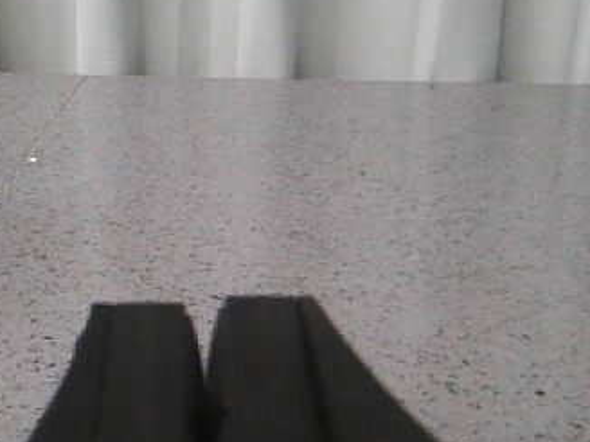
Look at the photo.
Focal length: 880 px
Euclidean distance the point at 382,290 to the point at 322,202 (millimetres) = 97
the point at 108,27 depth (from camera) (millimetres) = 693
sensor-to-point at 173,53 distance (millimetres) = 717
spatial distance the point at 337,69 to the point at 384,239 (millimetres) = 322
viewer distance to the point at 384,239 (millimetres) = 436
